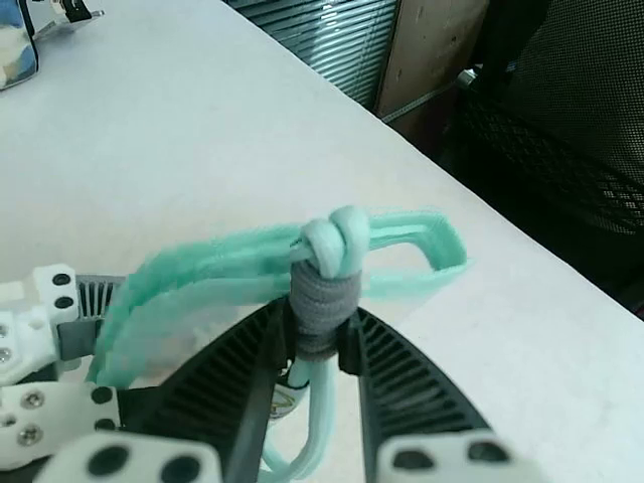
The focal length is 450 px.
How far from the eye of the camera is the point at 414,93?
1131 millimetres

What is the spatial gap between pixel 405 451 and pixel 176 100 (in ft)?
1.560

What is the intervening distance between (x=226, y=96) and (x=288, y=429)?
1.155ft

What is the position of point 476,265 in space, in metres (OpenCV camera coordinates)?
(0.136, 0.022, 0.429)

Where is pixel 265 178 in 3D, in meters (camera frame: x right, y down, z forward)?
(-0.066, -0.062, 0.443)

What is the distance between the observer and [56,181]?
39.0 centimetres

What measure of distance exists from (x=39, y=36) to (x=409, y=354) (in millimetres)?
525

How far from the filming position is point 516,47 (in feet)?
2.243

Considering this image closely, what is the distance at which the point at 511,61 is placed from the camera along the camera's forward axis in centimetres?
70.7

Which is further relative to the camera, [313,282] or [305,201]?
[305,201]

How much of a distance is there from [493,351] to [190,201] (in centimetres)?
29.3

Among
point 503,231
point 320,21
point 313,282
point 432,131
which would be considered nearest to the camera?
point 313,282

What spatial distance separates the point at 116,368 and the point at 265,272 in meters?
0.092

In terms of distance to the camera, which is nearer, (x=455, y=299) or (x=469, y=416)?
(x=469, y=416)

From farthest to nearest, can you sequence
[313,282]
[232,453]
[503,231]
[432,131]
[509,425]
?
1. [432,131]
2. [503,231]
3. [509,425]
4. [313,282]
5. [232,453]

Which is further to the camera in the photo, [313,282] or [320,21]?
[320,21]

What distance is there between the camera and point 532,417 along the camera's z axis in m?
0.356

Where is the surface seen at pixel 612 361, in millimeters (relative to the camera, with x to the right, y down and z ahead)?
(244, 104, 396)

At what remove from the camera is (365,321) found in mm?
126

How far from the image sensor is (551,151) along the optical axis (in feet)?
2.163

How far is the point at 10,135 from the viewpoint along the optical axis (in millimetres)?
405

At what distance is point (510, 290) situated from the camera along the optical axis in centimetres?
41.9
